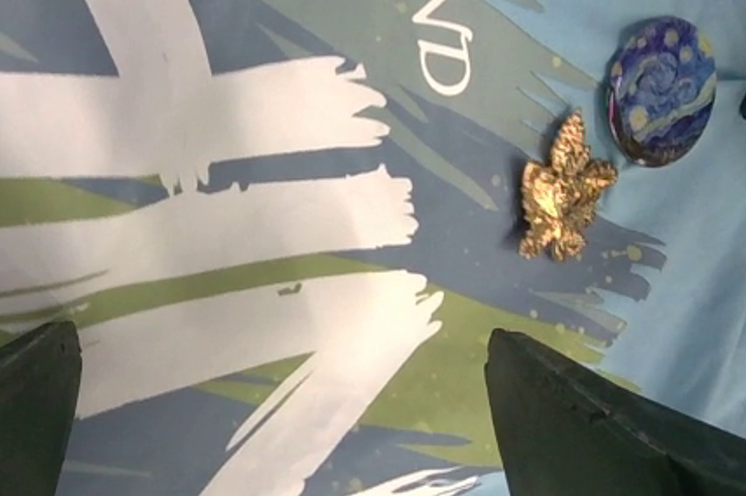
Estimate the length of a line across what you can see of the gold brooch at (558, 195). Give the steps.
True span ≈ 3.8 cm
Edges: (530, 257), (586, 139)
Span in pixels = √((586 - 530)² + (257 - 139)²) = 131 px
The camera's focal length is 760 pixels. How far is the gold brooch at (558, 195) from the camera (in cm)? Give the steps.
Distance = focal length × true span / span in pixels = 760 × 3.8 / 131 = 22.0 cm
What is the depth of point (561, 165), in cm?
21.4
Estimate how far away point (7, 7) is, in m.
0.133
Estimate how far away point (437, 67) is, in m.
0.188
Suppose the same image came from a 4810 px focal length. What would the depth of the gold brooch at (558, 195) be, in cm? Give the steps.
Distance = focal length × true span / span in pixels = 4810 × 3.8 / 131 = 139.5 cm
